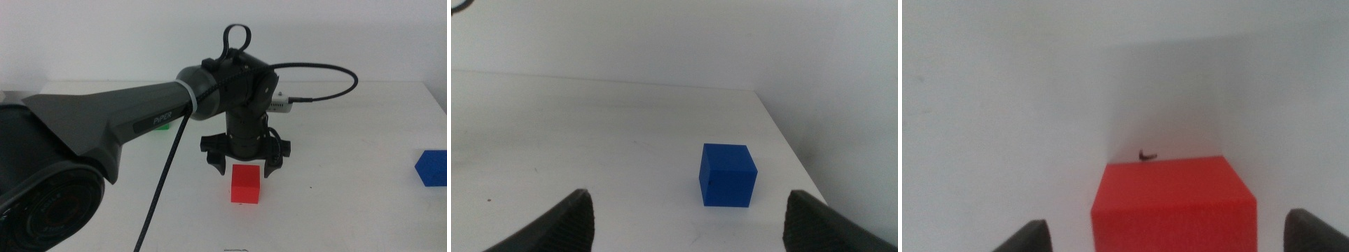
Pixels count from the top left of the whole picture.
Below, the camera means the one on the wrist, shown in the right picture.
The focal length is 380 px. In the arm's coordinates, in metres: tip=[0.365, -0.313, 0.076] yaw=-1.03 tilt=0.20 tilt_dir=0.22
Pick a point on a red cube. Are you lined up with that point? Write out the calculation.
Red cube: pixel (1174, 226)
Spot straight below the gripper: (1176, 239)
Offset right in the image ≈ 0.000 m
Offset up in the image ≈ 0.007 m
Image right, in the arm's axes = (cos(yaw), sin(yaw)) = (cos(-1.03), sin(-1.03)) = (0.515, -0.857)
Image up, in the arm's axes = (-sin(yaw), cos(yaw)) = (0.857, 0.515)
Move = offset right × image right + offset up × image up = 0.000 × (0.515, -0.857) + 0.007 × (0.857, 0.515) = (0.006, 0.004) m
New position = tip + move = (0.365, -0.313) + (0.006, 0.004) = (0.371, -0.309) m
Length of the move = √(0.006² + 0.004²) = 0.007 m
Lined up (within 0.02 m)? 0.007 < 0.02, so yes
